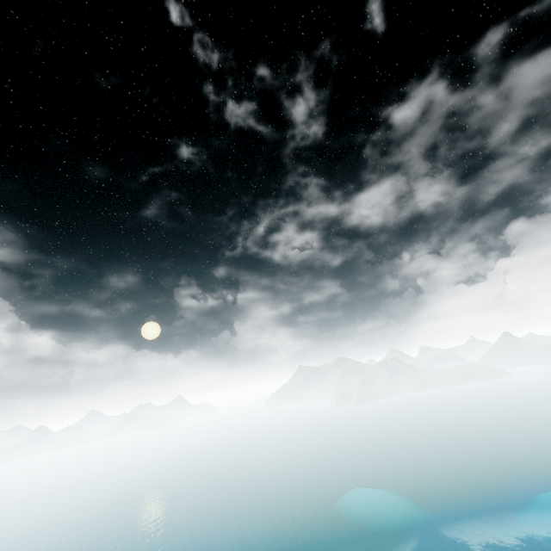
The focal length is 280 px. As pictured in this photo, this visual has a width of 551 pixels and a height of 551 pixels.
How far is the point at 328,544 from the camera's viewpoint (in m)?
75.2

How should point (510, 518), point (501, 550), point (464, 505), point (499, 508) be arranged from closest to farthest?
point (501, 550) < point (510, 518) < point (499, 508) < point (464, 505)

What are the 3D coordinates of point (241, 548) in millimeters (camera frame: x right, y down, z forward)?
(-9667, 77701, 78312)

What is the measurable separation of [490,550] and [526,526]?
10.1 m

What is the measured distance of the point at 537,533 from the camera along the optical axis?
56125 millimetres

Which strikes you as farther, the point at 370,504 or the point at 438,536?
the point at 370,504

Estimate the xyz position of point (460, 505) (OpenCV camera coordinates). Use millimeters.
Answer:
(50986, 63583, 76062)

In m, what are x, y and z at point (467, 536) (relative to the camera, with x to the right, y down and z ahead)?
(42.74, 58.03, 61.19)

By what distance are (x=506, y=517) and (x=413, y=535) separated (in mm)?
22048

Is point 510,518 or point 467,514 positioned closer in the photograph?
point 510,518

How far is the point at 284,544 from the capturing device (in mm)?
77312

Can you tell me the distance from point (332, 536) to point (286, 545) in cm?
1318

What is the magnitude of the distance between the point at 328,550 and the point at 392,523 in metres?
18.9

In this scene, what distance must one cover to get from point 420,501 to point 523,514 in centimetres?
2470

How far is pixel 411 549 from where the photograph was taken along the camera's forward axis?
63.0 meters

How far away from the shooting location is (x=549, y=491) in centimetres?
6662

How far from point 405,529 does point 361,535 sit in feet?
36.8

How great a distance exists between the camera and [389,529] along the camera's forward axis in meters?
67.6

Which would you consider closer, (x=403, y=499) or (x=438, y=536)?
(x=438, y=536)

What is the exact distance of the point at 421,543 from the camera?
63.6 m

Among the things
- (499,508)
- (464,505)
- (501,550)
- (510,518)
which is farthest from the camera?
(464,505)

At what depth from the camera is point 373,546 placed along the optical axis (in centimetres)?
6594

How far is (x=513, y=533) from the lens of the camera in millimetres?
57469
